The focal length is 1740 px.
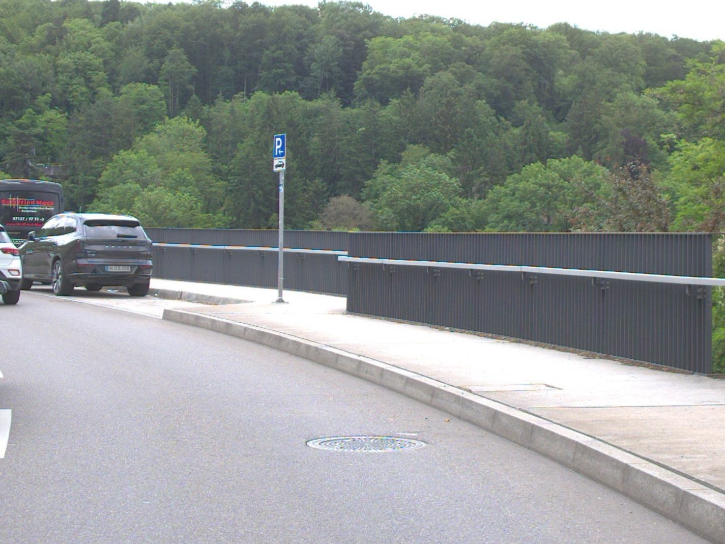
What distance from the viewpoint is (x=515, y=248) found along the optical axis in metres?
21.7

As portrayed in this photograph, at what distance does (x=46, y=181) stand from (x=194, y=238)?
4096mm

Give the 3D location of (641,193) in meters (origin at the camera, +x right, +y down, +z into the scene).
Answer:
(4.06, -1.13, 25.35)

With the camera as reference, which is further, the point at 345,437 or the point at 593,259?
the point at 593,259

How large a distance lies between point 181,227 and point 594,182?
67.0 ft

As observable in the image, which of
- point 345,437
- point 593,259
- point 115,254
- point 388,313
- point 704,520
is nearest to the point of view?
point 704,520

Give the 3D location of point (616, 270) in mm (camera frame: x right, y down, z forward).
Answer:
(2686, -15, 18488)

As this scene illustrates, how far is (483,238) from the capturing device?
75.5 ft

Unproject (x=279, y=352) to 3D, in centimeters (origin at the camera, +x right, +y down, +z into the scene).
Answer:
(-100, 97, 2105)

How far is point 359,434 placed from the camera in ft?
42.7

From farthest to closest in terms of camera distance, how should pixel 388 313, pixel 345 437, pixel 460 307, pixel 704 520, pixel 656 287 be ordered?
pixel 388 313, pixel 460 307, pixel 656 287, pixel 345 437, pixel 704 520

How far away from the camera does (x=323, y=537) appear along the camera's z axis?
28.7ft

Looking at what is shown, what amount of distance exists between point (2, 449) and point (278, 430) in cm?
219

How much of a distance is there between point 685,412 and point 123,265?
78.9ft

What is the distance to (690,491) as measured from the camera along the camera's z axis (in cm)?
913

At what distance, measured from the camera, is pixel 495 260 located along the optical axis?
2255cm

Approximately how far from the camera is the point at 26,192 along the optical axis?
4173 centimetres

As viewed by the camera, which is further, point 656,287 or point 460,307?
point 460,307

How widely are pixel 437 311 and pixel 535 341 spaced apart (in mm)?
3888

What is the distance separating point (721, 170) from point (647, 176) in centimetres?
179

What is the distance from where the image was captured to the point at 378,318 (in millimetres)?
25800

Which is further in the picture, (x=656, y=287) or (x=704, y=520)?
(x=656, y=287)

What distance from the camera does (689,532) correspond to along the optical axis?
29.1 ft
